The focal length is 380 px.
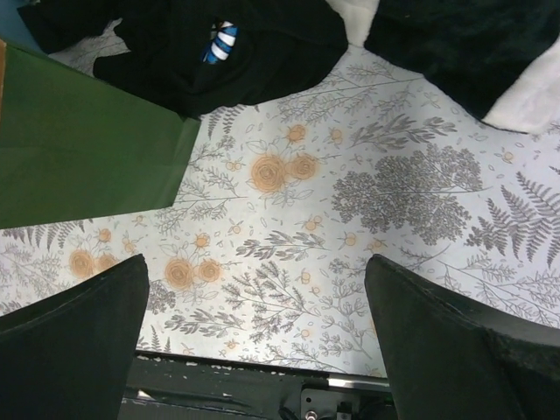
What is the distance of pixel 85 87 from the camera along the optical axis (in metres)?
0.25

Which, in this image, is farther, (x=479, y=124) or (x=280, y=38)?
(x=479, y=124)

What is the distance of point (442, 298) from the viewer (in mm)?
98

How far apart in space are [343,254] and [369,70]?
0.669 ft

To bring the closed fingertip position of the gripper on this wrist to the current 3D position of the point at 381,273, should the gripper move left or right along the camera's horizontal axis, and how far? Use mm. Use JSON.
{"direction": "right", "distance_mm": 44}

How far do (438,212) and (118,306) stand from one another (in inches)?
14.70

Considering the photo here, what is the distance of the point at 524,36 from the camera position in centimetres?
32.3

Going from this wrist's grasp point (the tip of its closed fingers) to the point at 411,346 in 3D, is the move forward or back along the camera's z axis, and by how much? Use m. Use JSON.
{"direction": "back", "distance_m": 0.043}

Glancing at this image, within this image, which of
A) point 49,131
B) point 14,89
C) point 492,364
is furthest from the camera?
point 49,131

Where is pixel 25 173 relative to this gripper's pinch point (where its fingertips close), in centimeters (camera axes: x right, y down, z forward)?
(-15.2, -4.3, 8.0)

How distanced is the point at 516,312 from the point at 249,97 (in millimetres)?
363

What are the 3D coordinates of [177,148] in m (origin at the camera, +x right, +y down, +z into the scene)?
(-0.115, -0.069, 0.417)

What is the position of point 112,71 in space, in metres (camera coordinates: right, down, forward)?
(-0.203, -0.168, 0.446)

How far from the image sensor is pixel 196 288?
1.556 feet

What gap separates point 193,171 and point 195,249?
97 millimetres

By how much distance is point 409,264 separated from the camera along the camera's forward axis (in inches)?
16.74

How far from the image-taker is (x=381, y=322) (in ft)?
0.43

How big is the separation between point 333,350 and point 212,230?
0.20m

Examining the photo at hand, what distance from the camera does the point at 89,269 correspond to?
0.50m

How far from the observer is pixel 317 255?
1.452 ft

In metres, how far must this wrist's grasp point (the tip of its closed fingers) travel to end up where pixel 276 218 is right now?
0.30

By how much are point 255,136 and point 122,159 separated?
0.17m

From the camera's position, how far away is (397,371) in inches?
4.61

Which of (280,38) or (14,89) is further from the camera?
(280,38)

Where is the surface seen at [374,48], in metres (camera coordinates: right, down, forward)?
(0.097, -0.166, 0.396)

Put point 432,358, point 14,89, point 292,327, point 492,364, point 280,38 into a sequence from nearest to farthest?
point 492,364 → point 432,358 → point 14,89 → point 280,38 → point 292,327

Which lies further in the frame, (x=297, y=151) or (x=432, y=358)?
(x=297, y=151)
